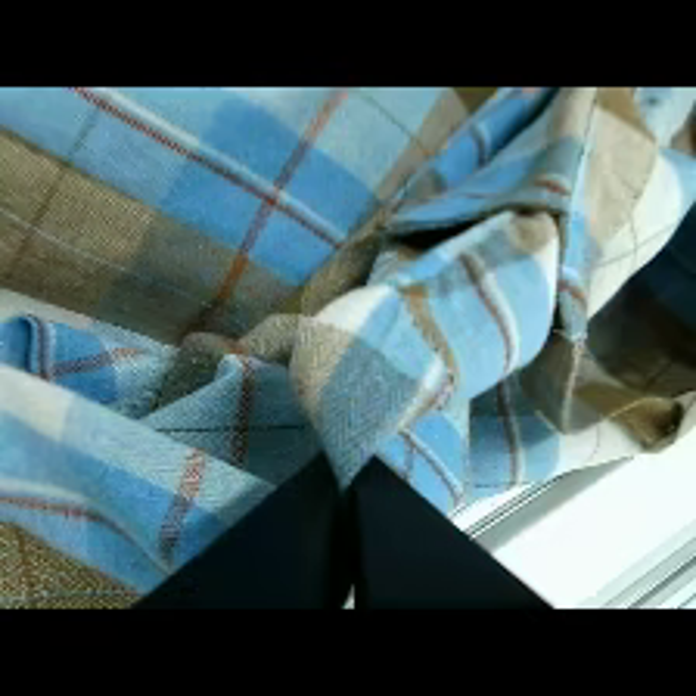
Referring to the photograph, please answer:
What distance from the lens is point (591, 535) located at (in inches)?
14.52

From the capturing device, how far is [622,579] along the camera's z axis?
38.5 centimetres

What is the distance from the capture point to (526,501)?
347mm

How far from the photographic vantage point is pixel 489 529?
34.1 centimetres

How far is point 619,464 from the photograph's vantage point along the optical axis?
0.367m

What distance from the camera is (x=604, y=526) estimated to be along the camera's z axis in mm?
371

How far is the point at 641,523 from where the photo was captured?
1.253 feet
